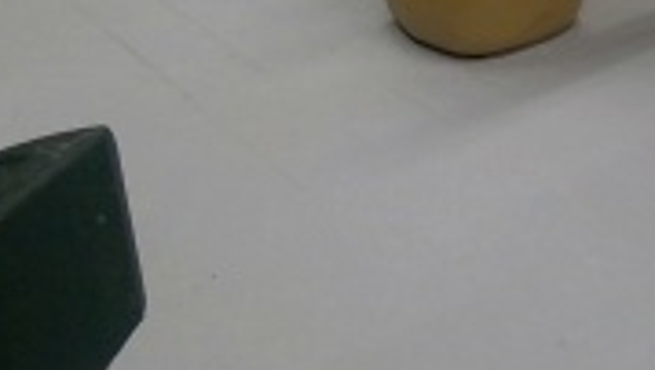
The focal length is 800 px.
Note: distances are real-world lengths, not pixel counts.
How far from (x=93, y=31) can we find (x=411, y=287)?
0.197 m

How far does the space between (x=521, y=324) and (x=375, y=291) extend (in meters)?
0.039

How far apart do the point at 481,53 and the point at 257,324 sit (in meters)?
0.153

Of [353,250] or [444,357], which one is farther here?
[353,250]

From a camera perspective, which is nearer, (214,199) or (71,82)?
(214,199)

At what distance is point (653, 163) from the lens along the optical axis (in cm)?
24.2

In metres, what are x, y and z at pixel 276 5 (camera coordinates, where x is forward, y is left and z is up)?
(0.356, 0.020, 0.077)

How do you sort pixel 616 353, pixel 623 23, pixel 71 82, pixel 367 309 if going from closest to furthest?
pixel 616 353 → pixel 367 309 → pixel 71 82 → pixel 623 23

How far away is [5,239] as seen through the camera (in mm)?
73

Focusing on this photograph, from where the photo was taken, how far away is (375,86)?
29.4 centimetres

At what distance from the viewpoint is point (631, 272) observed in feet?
0.663

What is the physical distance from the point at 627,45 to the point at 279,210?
16.7cm

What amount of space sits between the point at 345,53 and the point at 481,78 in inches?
2.20

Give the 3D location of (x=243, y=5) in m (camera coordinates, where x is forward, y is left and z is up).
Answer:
(0.357, 0.034, 0.077)

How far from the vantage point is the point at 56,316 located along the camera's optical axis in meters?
0.079

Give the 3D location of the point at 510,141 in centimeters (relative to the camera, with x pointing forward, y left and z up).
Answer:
(25.8, -6.1, 1.5)

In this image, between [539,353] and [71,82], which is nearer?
[539,353]

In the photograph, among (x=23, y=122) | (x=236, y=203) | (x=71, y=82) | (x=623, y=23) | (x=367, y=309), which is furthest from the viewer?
(x=623, y=23)

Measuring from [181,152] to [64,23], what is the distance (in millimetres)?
116

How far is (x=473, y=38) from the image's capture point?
11.74 inches

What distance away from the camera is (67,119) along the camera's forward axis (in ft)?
0.935

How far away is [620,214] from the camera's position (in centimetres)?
22.3

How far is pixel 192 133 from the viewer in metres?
0.274
